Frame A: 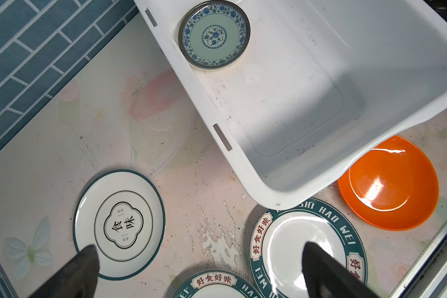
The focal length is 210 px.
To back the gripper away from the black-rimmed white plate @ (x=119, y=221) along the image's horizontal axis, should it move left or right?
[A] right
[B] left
[A] right
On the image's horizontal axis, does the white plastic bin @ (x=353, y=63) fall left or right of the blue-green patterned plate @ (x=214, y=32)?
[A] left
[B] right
[B] right
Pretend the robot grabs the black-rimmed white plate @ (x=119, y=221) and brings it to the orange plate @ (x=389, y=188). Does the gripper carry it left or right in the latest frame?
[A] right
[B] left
[A] right
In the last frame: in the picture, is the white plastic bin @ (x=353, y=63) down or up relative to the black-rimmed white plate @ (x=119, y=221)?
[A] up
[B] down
[A] up
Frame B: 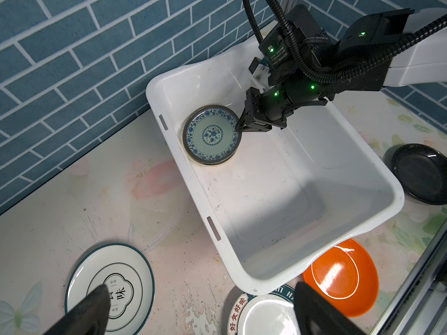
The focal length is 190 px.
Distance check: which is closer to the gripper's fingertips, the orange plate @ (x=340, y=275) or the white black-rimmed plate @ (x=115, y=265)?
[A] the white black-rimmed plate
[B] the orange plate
[A] the white black-rimmed plate
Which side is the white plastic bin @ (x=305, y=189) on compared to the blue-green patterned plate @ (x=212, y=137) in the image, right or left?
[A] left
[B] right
[B] right
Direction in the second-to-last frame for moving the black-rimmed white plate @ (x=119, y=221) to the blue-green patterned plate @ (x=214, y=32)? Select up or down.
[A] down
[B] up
[B] up
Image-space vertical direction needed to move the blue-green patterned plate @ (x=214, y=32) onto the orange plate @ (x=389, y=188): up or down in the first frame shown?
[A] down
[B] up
[A] down
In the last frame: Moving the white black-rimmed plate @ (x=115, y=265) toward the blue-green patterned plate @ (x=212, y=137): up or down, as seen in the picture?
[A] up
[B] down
[A] up
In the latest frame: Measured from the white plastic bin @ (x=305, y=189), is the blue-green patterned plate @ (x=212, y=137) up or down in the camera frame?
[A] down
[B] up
[B] up
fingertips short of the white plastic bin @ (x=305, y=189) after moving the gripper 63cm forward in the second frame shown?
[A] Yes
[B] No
[B] No
